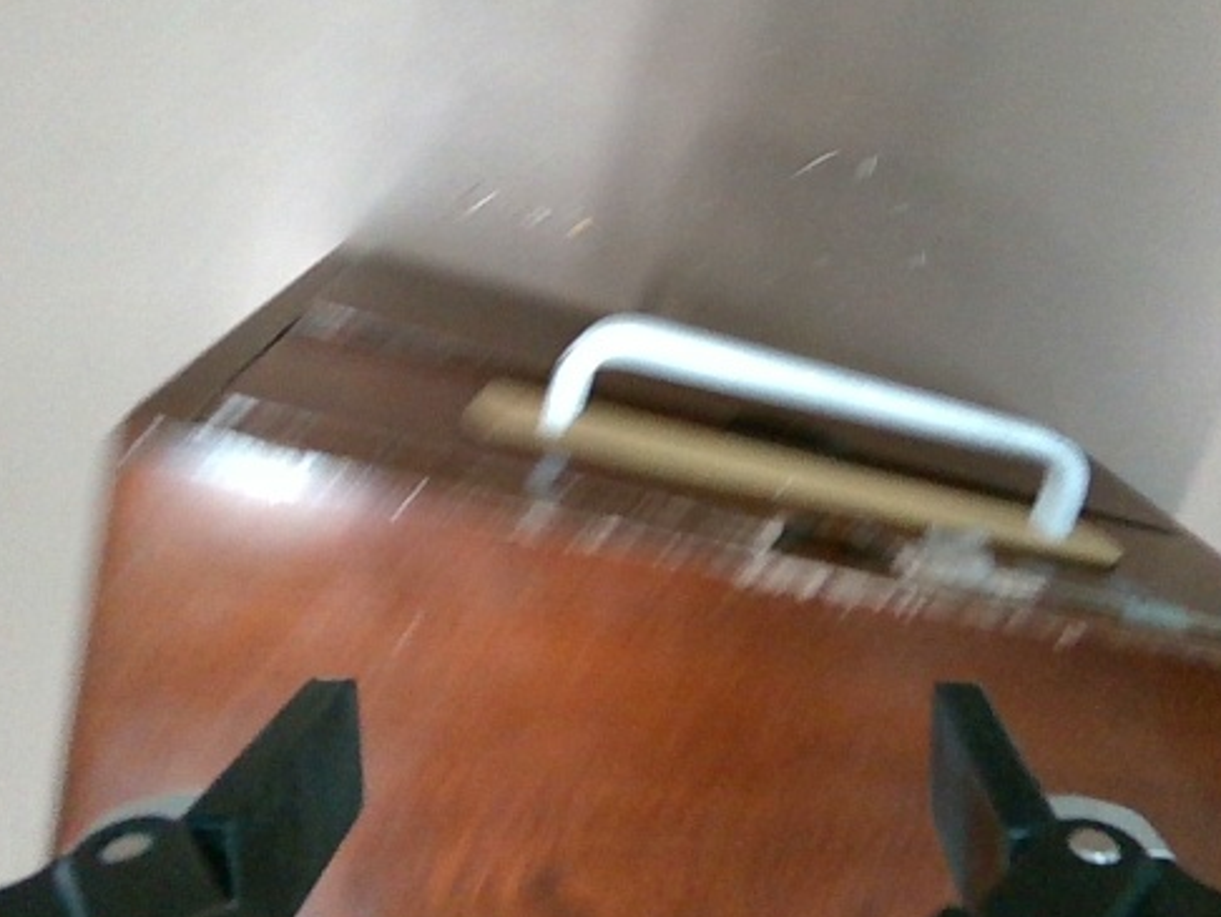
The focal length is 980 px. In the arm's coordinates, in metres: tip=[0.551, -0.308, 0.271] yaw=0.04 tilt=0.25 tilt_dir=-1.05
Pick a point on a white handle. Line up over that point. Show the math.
White handle: at (662, 347)
Where the gripper would land: (623, 545)
Gap right in the picture ≈ 0.014 m
Gap up in the picture ≈ 0.029 m
Picture right, in the arm's axes = (cos(yaw), sin(yaw)) = (cos(0.04), sin(0.04)) = (0.999, 0.040)
Picture up, in the arm's axes = (-sin(yaw), cos(yaw)) = (-0.040, 0.999)
Move = gap right · picture right + gap up · picture up = 0.014 · (0.999, 0.040) + 0.029 · (-0.040, 0.999) = (0.013, 0.030) m
New position = tip + move = (0.551, -0.308) + (0.013, 0.030) = (0.564, -0.278) m
Length of the move = √(0.013² + 0.030²) = 0.033 m
Already lined up (within 0.02 m)? 0.033 ≥ 0.02, so no
